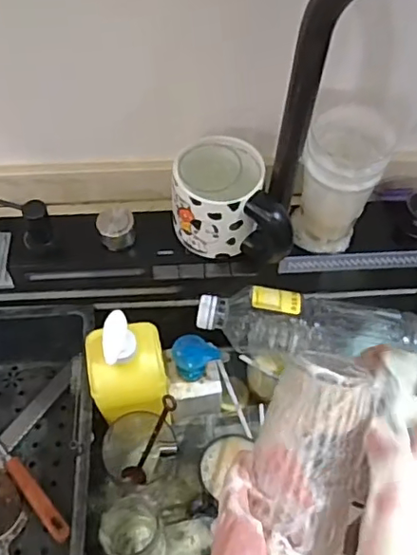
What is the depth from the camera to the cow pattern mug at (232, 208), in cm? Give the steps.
Edge pixels: (229, 136), (229, 258)
Physical span parallel to the image plane ≈ 13.6 cm
Span in pixels = 258 - 136 = 122 px
Focal length ≈ 560 px
Distance = focal length · physical span / span in pixels = 560 · 13.6 / 122 = 62.4 cm
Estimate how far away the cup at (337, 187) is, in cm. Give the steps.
Edge pixels: (368, 107), (304, 250)
Physical span parallel to the image plane ≈ 17.0 cm
Span in pixels = √((368 - 304)² + (250 - 107)²) = 157 px
Distance = focal length · physical span / span in pixels = 560 · 17.0 / 157 = 60.6 cm
